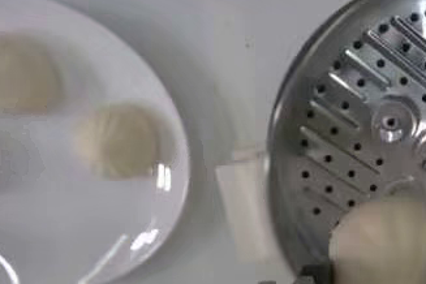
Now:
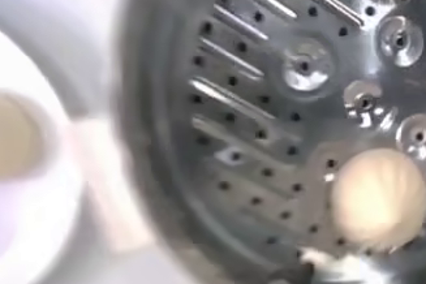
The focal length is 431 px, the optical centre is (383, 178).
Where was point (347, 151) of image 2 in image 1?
[416, 191]
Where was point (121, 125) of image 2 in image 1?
[267, 175]
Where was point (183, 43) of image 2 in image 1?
[301, 101]
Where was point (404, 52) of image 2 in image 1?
out of view
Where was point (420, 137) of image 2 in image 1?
out of view
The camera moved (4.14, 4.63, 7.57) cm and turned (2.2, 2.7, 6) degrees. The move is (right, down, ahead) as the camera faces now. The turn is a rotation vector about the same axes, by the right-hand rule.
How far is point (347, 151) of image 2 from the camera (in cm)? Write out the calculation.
In image 1: (416, 191)
Lens distortion: small
Without the rotation = (416, 191) rotated by (-2.2, -2.7, -6) degrees = (398, 205)
Disparity in y = 205 - 151 = 54 px
Pixels from centre = 205 - 178 = 27 px
Depth = (focal length × move down - pixels from centre × move ahead) / disparity = (431 × 4.63 - 27 × 7.57) / 54 = (1995.53 - 204.39) / 54 = 1791.14 / 54 = 33.2 cm
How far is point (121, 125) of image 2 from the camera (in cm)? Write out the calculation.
In image 1: (267, 175)
Lens distortion: small
Without the rotation = (267, 175) rotated by (-2.2, -2.7, -6) degrees = (246, 205)
Disparity in x = 246 - 121 = 125 px
Pixels from centre = 246 - 383 = -137 px
Depth = (focal length × move right - pixels from centre × move ahead) / disparity = (431 × 4.14 - (-137) × 7.57) / 125 = (1784.34 - (-1037.09)) / 125 = 2821.43 / 125 = 22.6 cm
